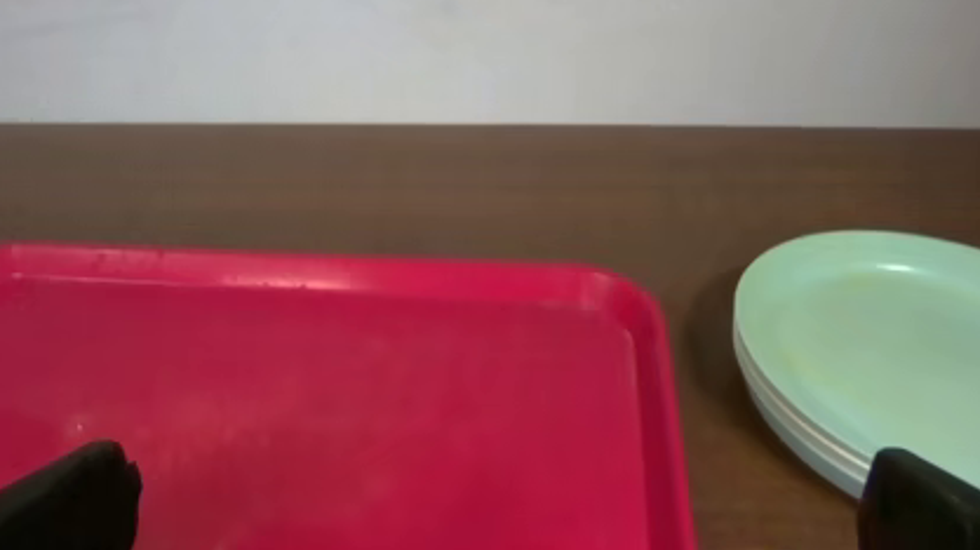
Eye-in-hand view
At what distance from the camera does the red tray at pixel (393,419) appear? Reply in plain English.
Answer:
Around 338 mm.
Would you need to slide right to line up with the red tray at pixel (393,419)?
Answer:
no
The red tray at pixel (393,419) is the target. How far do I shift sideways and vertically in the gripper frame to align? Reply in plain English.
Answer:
It's 46 mm left and 156 mm down in the gripper's frame.
